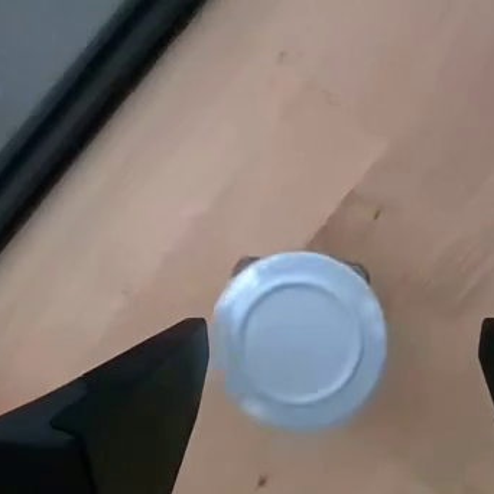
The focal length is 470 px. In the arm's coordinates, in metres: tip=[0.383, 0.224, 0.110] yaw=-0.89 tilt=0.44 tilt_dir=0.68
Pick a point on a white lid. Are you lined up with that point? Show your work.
White lid: pixel (298, 340)
Spot straight below the gripper: (339, 344)
Gap right in the picture ≈ -0.011 m
Gap up in the picture ≈ 0.001 m
Picture right, in the arm's axes = (cos(yaw), sin(yaw)) = (cos(-0.89), sin(-0.89)) = (0.629, -0.777)
Picture up, in the arm's axes = (-sin(yaw), cos(yaw)) = (0.777, 0.629)
Move = gap right · picture right + gap up · picture up = -0.011 · (0.629, -0.777) + 0.001 · (0.777, 0.629) = (-0.006, 0.009) m
New position = tip + move = (0.383, 0.224) + (-0.006, 0.009) = (0.377, 0.233) m
Length of the move = √((-0.006)² + 0.009²) = 0.011 m
Lined up (within 0.02 m)? 0.011 < 0.02, so yes
